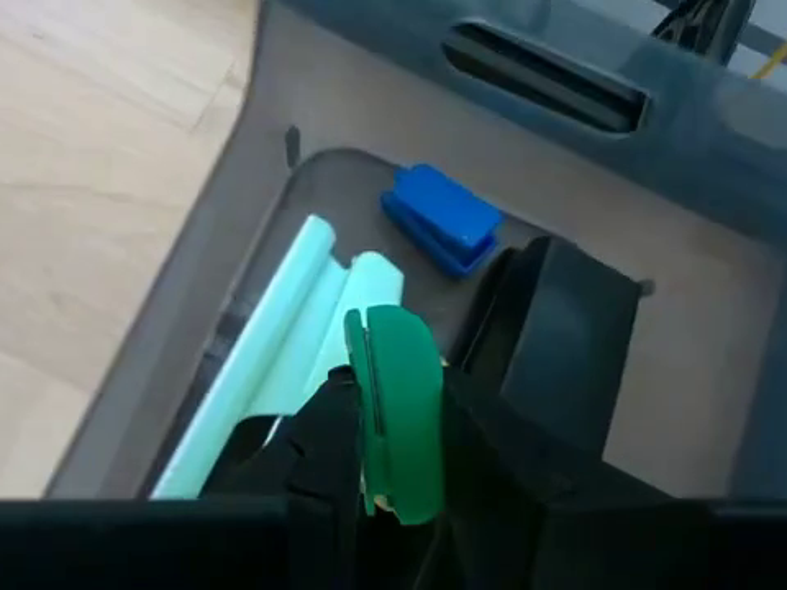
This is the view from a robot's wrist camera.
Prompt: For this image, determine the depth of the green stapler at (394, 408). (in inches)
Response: 3.7 inches

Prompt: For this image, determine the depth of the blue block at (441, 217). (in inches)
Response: 6.6 inches

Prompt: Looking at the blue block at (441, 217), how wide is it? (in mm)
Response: 24 millimetres

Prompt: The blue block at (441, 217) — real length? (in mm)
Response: 38 millimetres

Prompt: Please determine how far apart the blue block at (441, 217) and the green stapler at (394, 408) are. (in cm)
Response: 8.9 centimetres

